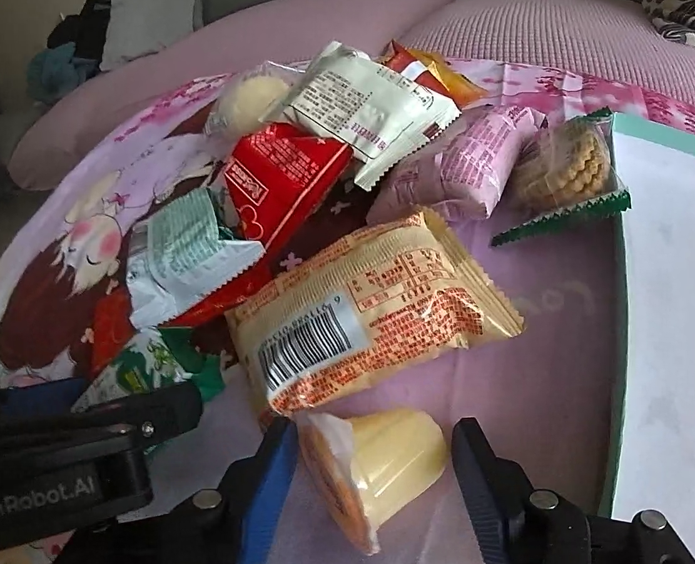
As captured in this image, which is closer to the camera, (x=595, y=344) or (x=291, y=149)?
(x=595, y=344)

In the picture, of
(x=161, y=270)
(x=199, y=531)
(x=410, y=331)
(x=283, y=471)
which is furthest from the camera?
(x=161, y=270)

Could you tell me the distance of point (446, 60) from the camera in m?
0.32

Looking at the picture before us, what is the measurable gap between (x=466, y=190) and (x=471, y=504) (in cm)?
11.2

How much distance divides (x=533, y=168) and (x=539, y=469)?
131 millimetres

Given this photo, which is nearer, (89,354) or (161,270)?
(161,270)

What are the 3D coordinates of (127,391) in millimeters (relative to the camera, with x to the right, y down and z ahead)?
(-92, 42, 136)

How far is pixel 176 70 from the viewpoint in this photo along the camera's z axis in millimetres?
605

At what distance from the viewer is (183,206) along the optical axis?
0.19 m

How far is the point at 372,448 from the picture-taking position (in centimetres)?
9.9

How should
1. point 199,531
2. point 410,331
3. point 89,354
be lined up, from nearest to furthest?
point 199,531 < point 410,331 < point 89,354

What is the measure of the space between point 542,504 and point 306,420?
6.8cm

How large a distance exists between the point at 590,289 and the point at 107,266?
0.29 meters

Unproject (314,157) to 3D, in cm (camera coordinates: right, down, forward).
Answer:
(-1.5, -5.5, 16.3)

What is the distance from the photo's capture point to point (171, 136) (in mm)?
320

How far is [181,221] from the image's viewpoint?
7.05 inches

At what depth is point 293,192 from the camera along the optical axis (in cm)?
16.9

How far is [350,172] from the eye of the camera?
178mm

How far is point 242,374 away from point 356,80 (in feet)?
0.49

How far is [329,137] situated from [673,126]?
263 millimetres

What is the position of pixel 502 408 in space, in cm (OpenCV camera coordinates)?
(5.4, 4.3, 12.1)

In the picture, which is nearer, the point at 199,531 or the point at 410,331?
the point at 199,531

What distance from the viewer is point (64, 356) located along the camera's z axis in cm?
19.5
